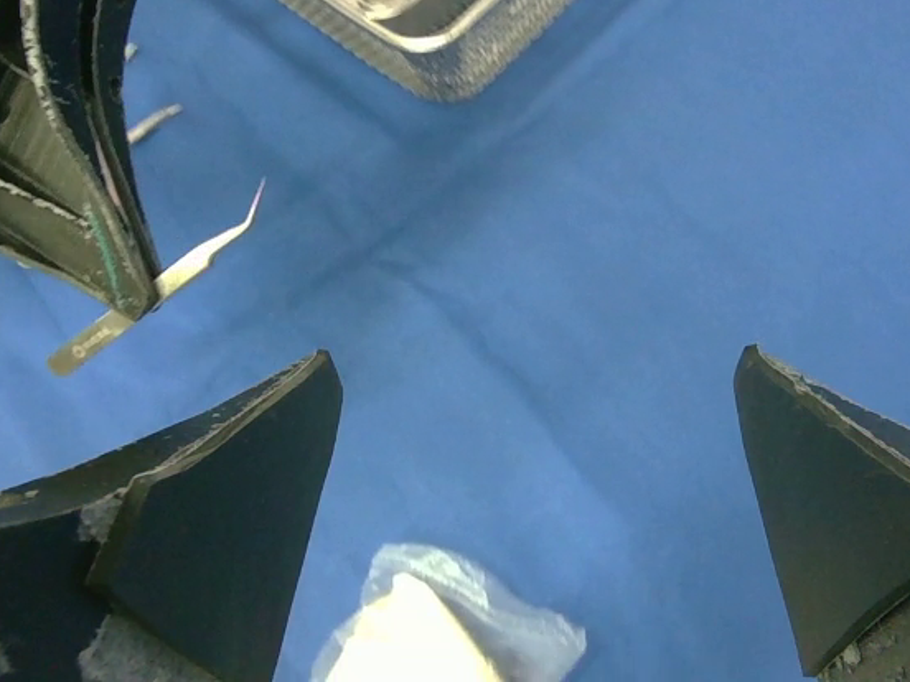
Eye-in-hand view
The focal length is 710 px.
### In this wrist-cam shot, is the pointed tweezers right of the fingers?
No.

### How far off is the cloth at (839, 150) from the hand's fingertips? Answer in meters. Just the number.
0.299

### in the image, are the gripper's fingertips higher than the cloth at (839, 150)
No.

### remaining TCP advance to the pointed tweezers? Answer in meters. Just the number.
0.075

